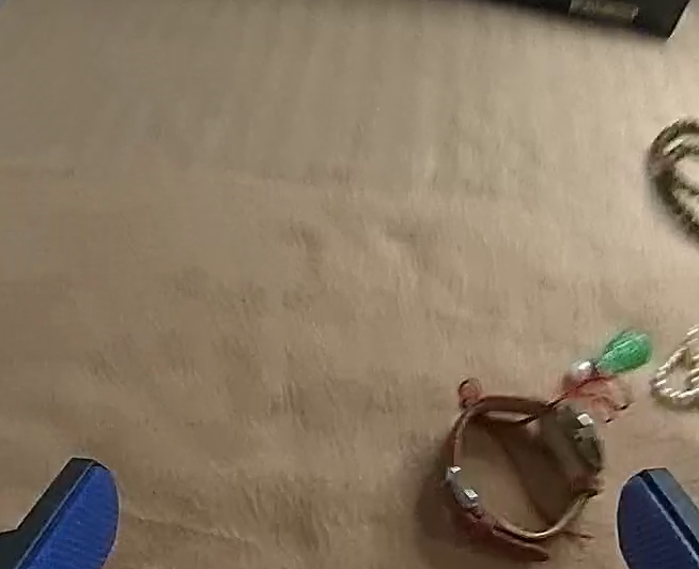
### Find the distance between the point at (x=440, y=384) and the camera. Roughly is fine.
256 mm

### Between the brown-strapped watch near (x=517, y=471) and the point at (x=433, y=2), which is nearer the lens?
The brown-strapped watch near (x=517, y=471)

### What is the distance between the point at (x=616, y=401) and the brown-strapped watch near (x=517, y=471), measured point to point? Roughly is fine.
53 mm

### For this image, determine the depth of the point at (x=524, y=300). Roughly is fine.
278 mm

### Find the depth of the point at (x=89, y=279). Roughly is fine.
279 mm

### Please report the distance between the lens and the point at (x=670, y=285). Roughly is fine.
283 mm

### What is the Euclidean distance between the point at (x=89, y=279) and the point at (x=433, y=2)? Roughly is fine.
277 mm

